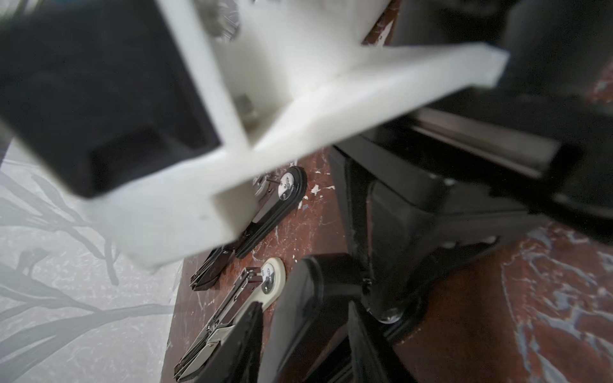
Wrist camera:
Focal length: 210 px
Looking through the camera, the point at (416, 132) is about 6.4 cm away.
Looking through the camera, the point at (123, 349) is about 49.5 cm away.
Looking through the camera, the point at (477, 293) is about 10.1 cm away.
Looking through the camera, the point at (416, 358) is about 11.5 cm away.
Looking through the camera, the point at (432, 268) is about 9.6 cm away.
